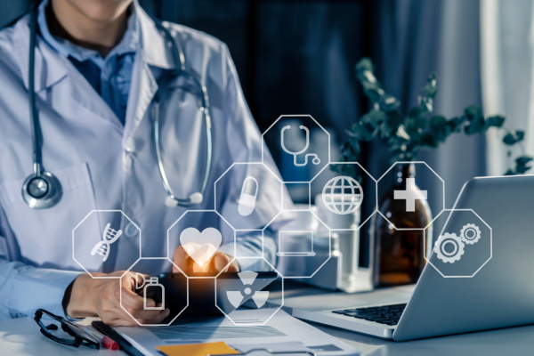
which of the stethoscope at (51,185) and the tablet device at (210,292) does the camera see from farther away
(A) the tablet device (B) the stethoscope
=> B
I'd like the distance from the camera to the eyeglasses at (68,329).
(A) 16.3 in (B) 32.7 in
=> B
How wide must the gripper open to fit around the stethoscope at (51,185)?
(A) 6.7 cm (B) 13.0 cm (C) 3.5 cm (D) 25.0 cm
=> D
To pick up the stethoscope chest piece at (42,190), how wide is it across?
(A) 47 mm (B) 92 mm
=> A
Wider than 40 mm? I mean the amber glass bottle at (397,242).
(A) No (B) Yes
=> B
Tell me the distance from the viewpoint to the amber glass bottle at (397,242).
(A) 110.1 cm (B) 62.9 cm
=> A
